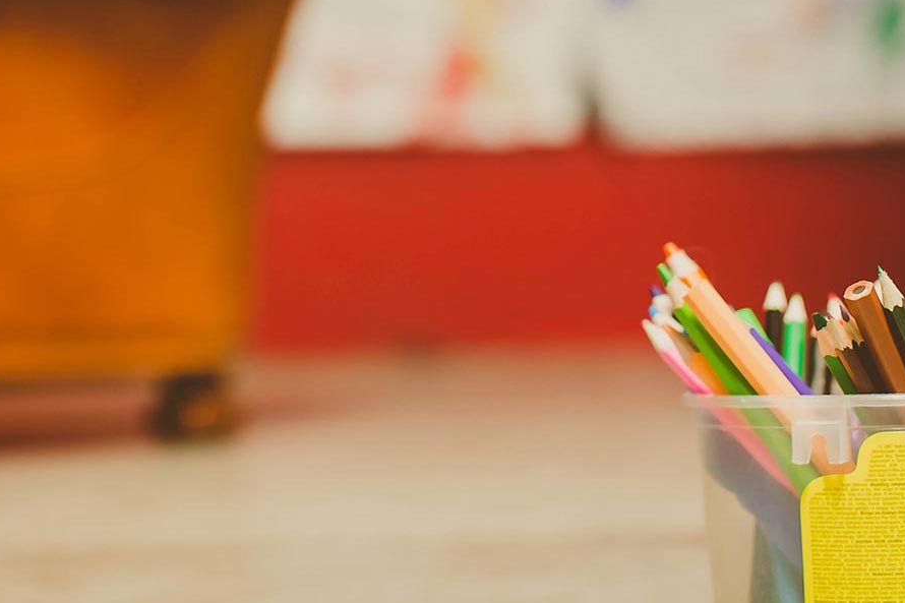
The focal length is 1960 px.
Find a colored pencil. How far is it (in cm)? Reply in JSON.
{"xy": [742, 354], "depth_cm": 51.8}
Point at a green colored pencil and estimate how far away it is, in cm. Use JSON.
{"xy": [752, 414], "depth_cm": 52.2}
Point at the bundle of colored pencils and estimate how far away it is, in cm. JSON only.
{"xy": [857, 350], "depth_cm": 52.0}
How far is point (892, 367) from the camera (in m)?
0.517
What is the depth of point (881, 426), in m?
0.512
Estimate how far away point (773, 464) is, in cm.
52.7
